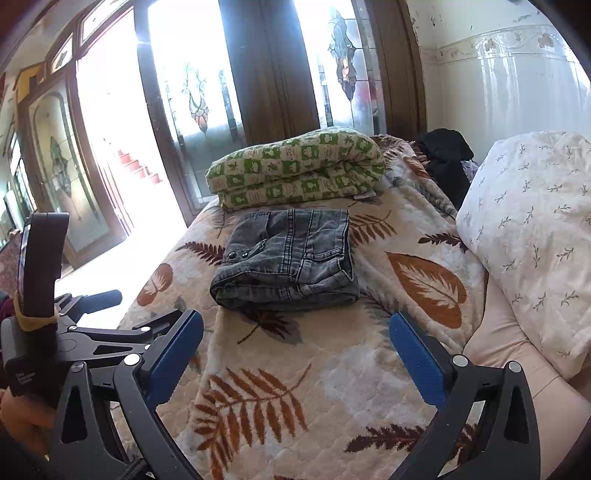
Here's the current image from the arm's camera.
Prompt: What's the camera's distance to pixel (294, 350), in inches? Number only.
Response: 11

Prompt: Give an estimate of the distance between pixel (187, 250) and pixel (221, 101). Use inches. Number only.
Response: 39

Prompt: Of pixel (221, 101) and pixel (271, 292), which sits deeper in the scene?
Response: pixel (221, 101)

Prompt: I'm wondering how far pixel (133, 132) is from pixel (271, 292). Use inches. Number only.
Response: 160

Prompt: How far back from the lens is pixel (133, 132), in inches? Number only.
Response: 107

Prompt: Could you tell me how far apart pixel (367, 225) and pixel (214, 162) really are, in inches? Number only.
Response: 16

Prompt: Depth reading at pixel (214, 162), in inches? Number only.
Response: 21

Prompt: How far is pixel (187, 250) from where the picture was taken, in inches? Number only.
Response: 19

